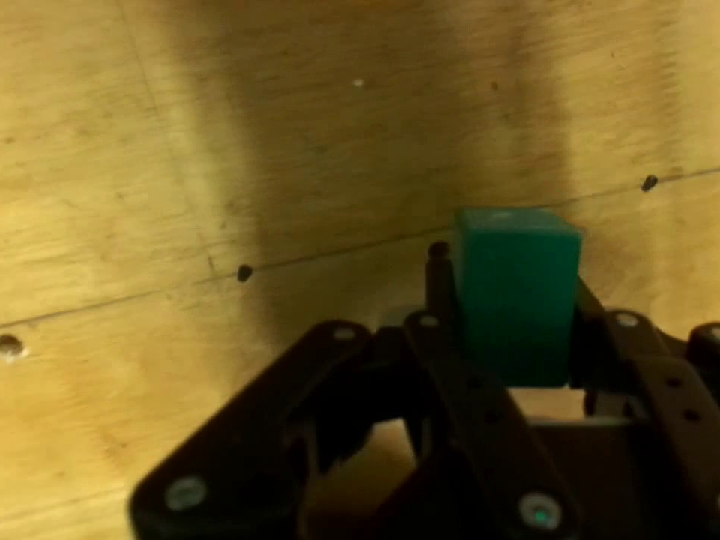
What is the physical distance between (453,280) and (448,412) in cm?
6.4

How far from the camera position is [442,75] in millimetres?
181

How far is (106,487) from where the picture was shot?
225 mm

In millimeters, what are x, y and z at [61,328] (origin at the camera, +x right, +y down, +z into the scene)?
(-107, 21, 207)

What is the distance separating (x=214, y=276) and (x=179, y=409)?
5.5 cm

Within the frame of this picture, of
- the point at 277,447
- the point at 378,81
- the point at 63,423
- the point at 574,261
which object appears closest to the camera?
the point at 277,447

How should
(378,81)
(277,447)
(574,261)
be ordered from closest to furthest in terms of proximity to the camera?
(277,447) → (574,261) → (378,81)

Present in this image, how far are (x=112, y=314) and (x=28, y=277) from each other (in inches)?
1.19

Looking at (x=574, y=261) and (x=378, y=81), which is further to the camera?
(x=378, y=81)

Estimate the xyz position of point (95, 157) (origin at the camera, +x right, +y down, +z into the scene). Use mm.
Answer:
(-87, -38, 191)

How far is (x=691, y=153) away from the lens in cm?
18.6

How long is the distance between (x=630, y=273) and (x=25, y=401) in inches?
9.09

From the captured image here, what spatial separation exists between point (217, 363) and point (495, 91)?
0.14 meters

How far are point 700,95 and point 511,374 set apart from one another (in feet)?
0.41

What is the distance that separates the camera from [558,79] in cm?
18.1

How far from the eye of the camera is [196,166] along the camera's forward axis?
0.627ft

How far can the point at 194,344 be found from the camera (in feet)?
0.68

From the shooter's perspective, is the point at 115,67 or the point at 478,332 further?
the point at 115,67

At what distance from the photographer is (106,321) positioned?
206 mm

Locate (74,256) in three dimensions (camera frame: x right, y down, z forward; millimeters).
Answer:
(-99, -5, 200)

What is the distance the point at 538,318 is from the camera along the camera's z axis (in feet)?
0.43

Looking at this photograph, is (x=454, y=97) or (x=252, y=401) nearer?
(x=252, y=401)

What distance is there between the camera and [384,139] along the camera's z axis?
0.614 ft
